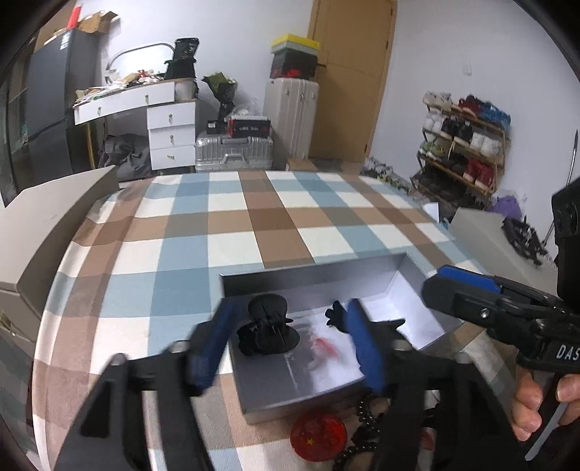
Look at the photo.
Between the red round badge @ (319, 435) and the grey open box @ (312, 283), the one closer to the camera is the red round badge.
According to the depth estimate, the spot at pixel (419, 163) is one hundred forty-eight centimetres from the camera.
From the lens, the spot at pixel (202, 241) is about twenty-eight centimetres away.
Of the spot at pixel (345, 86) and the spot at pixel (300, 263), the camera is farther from the spot at pixel (345, 86).
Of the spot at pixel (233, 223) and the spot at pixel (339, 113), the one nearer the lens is the spot at pixel (233, 223).
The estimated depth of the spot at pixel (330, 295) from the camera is twenty-one centimetres.
